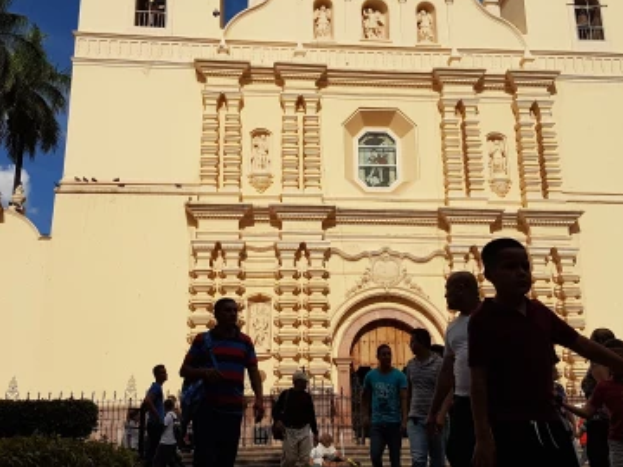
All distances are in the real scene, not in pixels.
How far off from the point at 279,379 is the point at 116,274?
4233 millimetres

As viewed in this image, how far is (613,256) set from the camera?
20.6m

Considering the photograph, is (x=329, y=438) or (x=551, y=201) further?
(x=551, y=201)

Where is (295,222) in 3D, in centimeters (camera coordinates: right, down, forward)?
(-37, -26, 1986)

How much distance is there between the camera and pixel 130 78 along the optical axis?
20751 millimetres

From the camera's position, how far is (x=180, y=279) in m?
19.6

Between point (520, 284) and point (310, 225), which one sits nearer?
point (520, 284)

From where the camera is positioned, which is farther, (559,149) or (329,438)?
(559,149)

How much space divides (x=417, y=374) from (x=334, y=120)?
13.8m

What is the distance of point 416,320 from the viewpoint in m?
19.8

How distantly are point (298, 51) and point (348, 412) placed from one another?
860cm

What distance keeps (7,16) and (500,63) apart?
47.1 ft

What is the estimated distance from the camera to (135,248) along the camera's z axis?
64.3 feet

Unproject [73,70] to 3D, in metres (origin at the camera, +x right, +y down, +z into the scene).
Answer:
(-5.61, -3.86, 20.65)

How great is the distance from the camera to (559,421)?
146 inches

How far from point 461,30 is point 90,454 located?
16.8 metres

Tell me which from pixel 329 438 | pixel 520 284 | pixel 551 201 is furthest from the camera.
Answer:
pixel 551 201

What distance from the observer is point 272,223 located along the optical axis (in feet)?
66.3

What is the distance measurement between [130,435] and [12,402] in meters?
2.53

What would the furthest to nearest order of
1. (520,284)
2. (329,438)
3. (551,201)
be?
(551,201)
(329,438)
(520,284)

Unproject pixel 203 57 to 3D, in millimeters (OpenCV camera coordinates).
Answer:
(-2586, -4199, 20883)

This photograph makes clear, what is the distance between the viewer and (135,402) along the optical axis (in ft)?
60.8

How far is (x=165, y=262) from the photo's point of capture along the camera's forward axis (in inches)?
774
